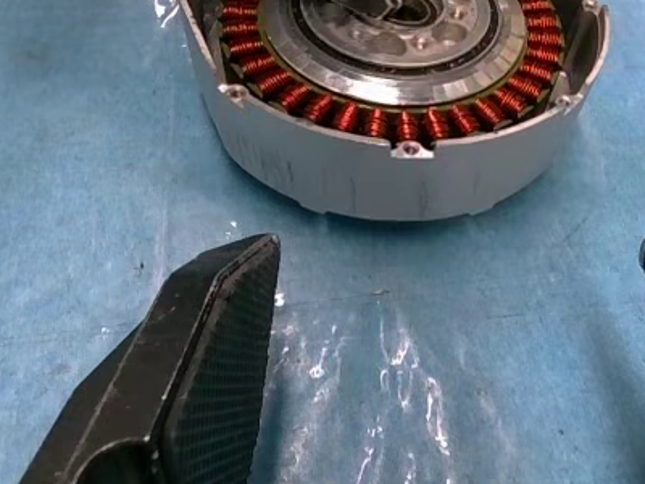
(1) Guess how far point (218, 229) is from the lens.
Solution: Estimated at 5.3 inches.
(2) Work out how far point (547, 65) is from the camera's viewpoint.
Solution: 5.3 inches, roughly.
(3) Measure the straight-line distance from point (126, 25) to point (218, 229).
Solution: That's roughly 2.7 inches.
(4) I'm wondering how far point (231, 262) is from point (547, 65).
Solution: About 3.4 inches.
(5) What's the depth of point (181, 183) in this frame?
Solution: About 5.5 inches.
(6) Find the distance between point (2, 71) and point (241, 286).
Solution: roughly 4.2 inches
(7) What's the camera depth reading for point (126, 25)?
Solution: Its depth is about 6.5 inches.
